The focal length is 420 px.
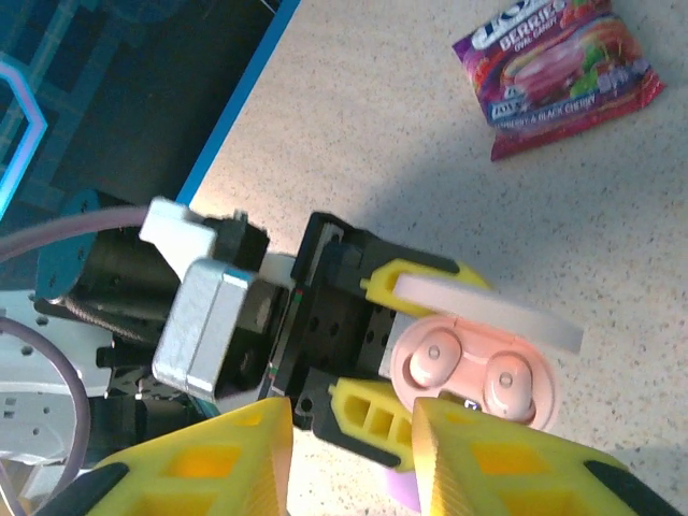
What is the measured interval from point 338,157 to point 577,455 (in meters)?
0.459

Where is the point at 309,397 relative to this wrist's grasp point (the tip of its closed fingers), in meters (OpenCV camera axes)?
(-0.017, 0.022, 0.082)

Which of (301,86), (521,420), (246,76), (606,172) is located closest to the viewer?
(521,420)

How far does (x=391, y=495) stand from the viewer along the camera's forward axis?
1.083 ft

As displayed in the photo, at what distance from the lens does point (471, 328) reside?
152mm

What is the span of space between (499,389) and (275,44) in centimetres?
66.4

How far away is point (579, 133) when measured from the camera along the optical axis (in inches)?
13.21

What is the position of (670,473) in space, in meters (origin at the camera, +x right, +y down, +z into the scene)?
(0.193, 0.126, 0.248)

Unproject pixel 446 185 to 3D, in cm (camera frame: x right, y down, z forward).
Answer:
(9.5, -7.2, 39.5)

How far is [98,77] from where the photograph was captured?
576 mm

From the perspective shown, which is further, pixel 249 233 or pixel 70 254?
pixel 70 254

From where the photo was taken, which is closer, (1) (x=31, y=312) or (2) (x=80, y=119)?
(1) (x=31, y=312)

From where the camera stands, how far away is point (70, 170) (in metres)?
0.603

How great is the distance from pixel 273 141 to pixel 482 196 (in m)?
0.322

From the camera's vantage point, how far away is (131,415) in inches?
17.02

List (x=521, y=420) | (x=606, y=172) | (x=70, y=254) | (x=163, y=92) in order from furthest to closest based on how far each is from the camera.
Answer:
(x=163, y=92), (x=606, y=172), (x=70, y=254), (x=521, y=420)

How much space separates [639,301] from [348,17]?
490 millimetres

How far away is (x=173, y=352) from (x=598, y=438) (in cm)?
27.7

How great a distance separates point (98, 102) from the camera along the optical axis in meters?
0.589

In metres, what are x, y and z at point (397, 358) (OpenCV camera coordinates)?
(0.020, 0.037, 0.163)

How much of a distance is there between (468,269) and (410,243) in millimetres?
238

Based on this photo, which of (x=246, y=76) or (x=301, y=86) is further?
(x=246, y=76)

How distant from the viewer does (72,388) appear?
0.239 meters

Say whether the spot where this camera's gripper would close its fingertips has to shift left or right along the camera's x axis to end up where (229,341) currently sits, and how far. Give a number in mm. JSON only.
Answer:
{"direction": "left", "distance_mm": 36}

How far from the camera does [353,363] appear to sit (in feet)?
0.682

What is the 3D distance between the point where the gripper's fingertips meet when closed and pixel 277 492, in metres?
0.022

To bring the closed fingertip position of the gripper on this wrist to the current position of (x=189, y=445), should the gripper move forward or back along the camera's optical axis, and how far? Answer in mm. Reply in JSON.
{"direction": "back", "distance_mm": 23}
